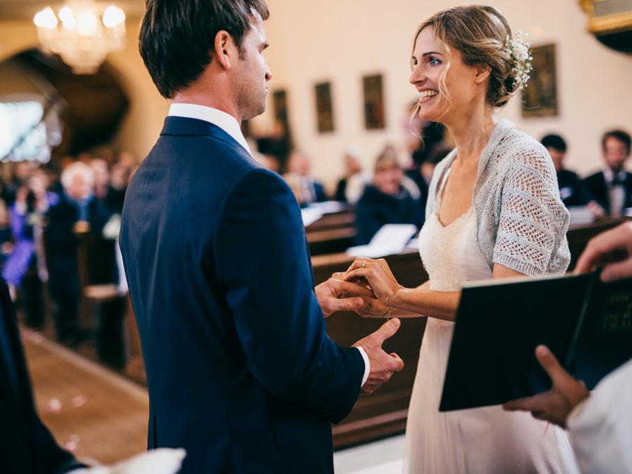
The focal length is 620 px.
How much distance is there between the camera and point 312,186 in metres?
9.63

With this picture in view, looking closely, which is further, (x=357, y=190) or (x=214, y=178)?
(x=357, y=190)

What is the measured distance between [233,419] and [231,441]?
4cm

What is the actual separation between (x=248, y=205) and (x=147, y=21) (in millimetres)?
473

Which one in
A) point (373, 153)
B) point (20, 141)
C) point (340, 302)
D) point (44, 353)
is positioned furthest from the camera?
point (20, 141)

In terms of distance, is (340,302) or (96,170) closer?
(340,302)

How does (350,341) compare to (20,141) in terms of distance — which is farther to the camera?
(20,141)

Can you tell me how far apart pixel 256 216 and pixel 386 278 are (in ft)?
2.08

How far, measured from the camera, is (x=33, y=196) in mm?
8307

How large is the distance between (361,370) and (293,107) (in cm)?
1104

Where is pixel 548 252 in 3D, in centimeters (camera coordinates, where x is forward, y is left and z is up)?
(151, -56, -4)

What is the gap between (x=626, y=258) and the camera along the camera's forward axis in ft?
3.53

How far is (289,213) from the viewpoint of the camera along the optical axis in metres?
1.17

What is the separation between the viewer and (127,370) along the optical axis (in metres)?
5.20

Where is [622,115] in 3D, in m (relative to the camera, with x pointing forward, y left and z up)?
(6.39, -3.11, 1.23)

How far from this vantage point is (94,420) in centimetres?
415

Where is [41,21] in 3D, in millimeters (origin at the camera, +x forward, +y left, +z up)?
(8642, 3821, 3009)

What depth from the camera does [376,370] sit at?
4.47 ft

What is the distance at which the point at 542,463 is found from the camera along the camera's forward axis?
5.49 feet

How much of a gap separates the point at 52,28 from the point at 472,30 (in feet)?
28.1

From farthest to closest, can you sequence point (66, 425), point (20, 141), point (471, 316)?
1. point (20, 141)
2. point (66, 425)
3. point (471, 316)

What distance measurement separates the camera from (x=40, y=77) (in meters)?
17.2

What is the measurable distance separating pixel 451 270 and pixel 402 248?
5.92ft
